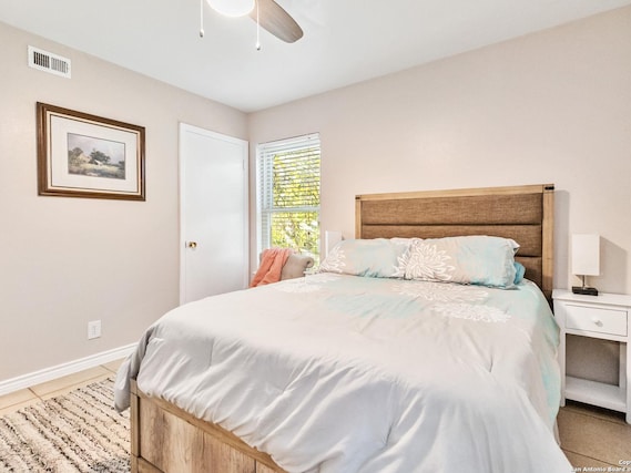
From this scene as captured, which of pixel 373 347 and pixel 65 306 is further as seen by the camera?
pixel 65 306

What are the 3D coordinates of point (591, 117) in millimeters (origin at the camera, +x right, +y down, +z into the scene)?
(1812, -780, 2253)

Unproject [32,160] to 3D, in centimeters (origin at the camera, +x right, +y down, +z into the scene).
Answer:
(-198, -54, 234)

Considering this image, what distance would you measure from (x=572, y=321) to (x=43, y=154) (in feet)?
12.0

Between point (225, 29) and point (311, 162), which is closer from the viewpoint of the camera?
point (225, 29)

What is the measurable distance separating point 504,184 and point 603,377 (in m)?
1.44

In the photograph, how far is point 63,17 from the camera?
215 cm

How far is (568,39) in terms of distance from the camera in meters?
2.32

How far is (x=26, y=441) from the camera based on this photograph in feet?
5.70

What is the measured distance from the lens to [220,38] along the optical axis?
7.95ft

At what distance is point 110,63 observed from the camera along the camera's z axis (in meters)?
2.75

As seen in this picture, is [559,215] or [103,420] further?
[559,215]

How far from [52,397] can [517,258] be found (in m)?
3.31

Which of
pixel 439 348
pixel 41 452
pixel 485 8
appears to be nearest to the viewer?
pixel 439 348

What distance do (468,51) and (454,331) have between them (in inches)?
94.9

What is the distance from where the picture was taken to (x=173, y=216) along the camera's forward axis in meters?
3.26

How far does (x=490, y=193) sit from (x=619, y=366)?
4.51ft

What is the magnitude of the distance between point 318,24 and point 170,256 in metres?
2.36

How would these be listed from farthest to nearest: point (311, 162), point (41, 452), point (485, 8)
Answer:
point (311, 162)
point (485, 8)
point (41, 452)

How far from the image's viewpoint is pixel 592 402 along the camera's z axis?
203cm

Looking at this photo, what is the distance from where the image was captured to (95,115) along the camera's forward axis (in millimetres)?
2653

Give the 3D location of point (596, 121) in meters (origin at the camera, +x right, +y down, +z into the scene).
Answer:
(1.83, -0.75, 2.24)

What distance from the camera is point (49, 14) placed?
2.13m
